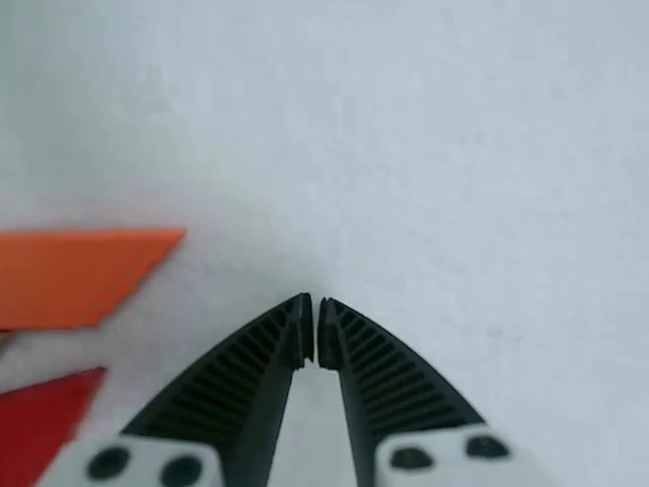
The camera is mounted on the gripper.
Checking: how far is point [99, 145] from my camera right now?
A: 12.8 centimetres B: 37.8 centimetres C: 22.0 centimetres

A: 12.8 centimetres

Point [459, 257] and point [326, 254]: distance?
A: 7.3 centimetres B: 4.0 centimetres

B: 4.0 centimetres

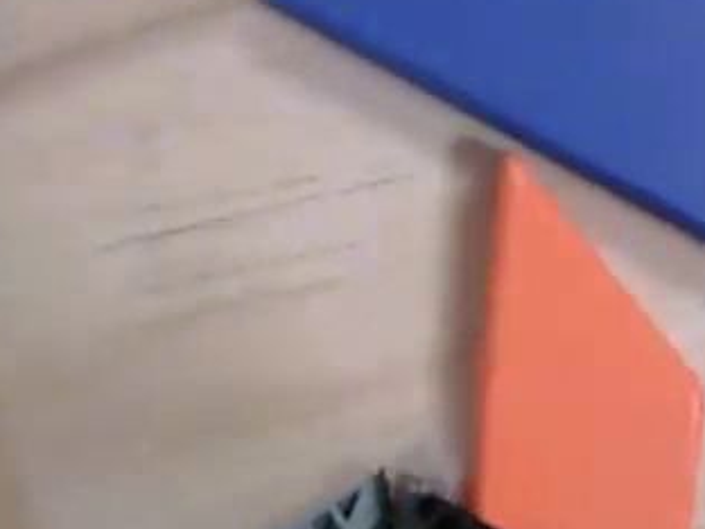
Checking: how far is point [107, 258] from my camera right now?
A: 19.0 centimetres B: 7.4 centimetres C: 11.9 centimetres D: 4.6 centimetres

C: 11.9 centimetres

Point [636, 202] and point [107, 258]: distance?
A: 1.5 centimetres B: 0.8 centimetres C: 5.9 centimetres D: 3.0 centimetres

C: 5.9 centimetres

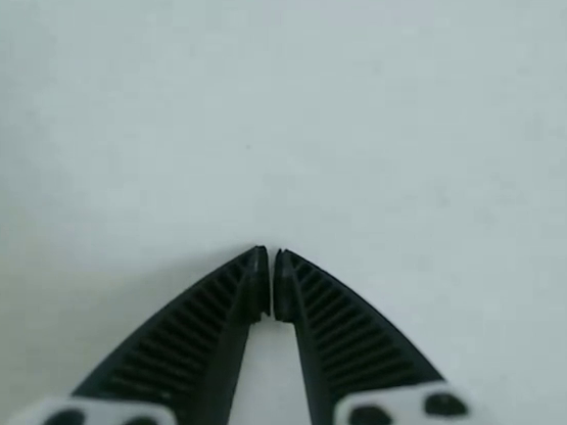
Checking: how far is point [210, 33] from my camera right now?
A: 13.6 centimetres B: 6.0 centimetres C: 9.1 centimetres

A: 13.6 centimetres

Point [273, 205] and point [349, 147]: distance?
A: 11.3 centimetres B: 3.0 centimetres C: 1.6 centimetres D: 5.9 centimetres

B: 3.0 centimetres

